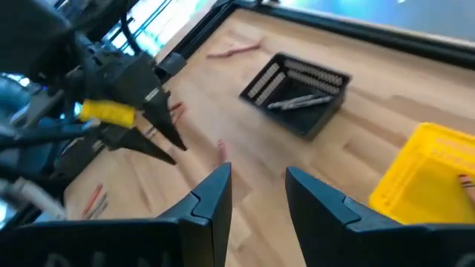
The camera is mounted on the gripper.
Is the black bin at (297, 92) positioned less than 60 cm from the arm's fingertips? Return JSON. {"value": true}
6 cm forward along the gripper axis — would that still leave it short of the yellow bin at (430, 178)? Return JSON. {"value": true}
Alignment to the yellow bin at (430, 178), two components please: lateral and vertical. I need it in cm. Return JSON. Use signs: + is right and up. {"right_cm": 21.0, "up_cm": -9.1}
